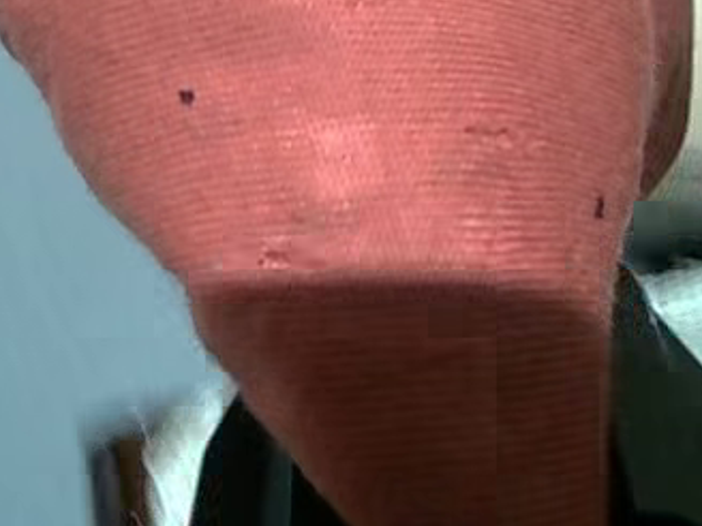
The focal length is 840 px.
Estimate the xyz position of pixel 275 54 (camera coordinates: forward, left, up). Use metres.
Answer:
(0.067, 0.006, 0.017)

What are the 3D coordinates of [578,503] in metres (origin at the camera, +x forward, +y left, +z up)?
(0.074, -0.020, -0.021)

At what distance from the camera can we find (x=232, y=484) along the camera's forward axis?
7.6 cm

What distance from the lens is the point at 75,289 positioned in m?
0.723

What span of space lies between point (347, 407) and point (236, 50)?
0.099 ft

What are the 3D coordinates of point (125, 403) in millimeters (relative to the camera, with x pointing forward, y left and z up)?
(673, 177, -109)

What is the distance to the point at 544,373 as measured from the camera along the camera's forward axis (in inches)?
2.83

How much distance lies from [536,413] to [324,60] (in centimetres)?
3.4

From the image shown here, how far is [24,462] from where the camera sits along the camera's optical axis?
2.133 feet

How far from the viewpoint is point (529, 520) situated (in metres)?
0.073

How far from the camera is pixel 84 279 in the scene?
72.9cm

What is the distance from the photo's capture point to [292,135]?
6.7 cm

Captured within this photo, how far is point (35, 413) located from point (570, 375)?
661 millimetres

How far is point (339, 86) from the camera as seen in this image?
0.220 feet

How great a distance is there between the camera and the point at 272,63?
0.067 meters
